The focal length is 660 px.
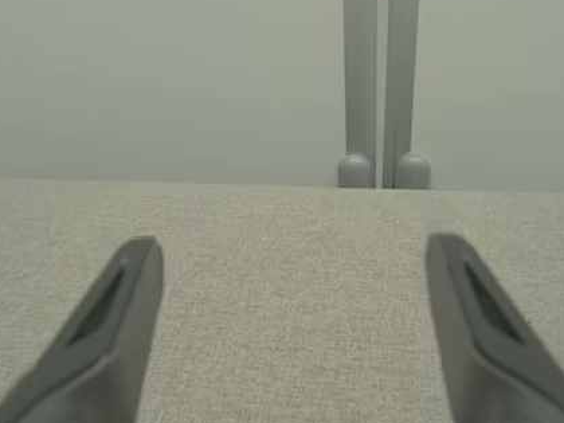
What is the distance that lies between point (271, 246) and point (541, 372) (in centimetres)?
33.0

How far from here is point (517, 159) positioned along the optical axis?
2.522 feet

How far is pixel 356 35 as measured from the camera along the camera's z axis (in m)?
0.724

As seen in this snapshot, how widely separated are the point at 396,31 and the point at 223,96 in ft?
0.694

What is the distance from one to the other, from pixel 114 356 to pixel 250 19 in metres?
0.685

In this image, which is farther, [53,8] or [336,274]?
[53,8]

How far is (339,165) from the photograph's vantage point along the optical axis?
31.82 inches

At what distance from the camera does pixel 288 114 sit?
2.569ft

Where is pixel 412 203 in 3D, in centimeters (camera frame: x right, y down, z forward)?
(9.1, -0.5, 46.3)

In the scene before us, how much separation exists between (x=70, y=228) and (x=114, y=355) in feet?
1.236

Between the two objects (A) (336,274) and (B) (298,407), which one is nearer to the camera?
(B) (298,407)

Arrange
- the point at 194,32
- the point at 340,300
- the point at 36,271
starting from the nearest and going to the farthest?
the point at 340,300
the point at 36,271
the point at 194,32

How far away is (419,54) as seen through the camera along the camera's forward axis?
2.387 ft

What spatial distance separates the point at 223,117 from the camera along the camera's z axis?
79.7cm

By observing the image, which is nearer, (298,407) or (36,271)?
(298,407)

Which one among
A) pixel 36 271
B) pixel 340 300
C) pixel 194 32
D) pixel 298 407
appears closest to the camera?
pixel 298 407

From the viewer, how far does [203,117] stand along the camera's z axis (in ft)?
2.629

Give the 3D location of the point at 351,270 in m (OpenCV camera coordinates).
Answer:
(0.039, 0.034, 0.382)

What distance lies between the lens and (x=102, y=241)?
42.6 cm

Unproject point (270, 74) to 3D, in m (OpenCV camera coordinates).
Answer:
(-0.013, -0.157, 0.761)

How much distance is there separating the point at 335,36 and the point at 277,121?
12.3 centimetres

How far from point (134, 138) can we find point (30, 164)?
16.0cm

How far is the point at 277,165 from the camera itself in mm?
821
